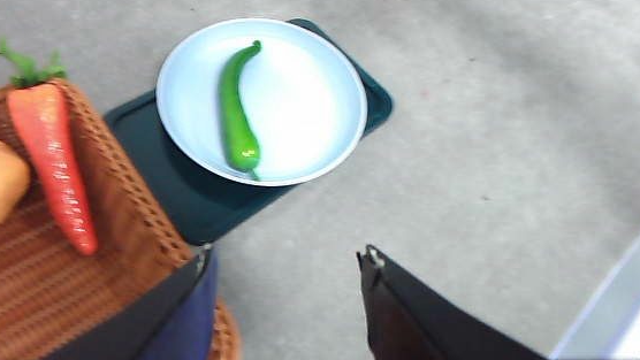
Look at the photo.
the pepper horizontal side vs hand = left
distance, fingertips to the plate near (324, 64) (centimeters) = 44.8
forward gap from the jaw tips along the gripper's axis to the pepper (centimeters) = 36.6
